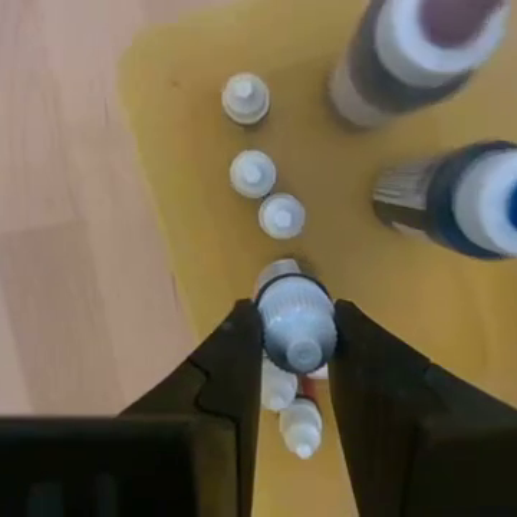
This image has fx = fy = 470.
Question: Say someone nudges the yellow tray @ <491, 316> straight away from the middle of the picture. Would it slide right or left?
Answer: Right

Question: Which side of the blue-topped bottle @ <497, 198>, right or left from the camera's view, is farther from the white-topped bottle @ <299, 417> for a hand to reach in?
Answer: Right

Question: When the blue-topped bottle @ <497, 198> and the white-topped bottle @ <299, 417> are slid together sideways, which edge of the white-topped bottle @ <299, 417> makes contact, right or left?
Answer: Right

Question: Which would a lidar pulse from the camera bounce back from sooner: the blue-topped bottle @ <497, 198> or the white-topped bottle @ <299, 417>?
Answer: The blue-topped bottle

